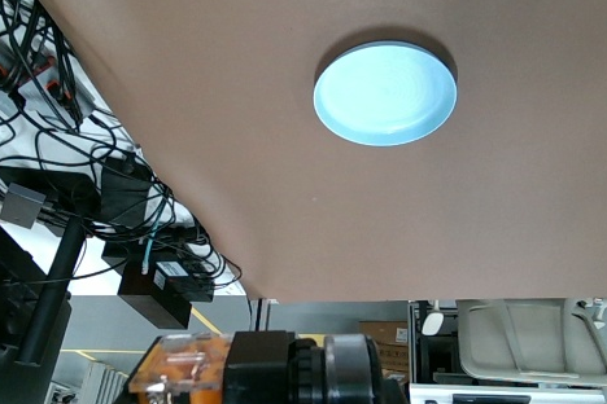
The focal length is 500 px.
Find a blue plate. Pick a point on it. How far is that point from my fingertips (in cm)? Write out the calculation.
Where the fingertips would meet: at (262, 396), depth ~ 16.4 cm
Blue plate: at (387, 92), depth ~ 67.8 cm
Forward = object depth - fingertip depth = 67.8 - 16.4 = 51.4 cm
Right of the fingertips ~ 13.4 cm
Down from the fingertips ~ -22.5 cm
Straight-line distance = sqrt(forward**2 + right**2 + down**2) = sqrt(51.4**2 + 13.4**2 + (-22.5)**2) = 57.7 cm
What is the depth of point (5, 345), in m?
0.871
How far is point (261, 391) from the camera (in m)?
0.128
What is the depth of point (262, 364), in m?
0.133
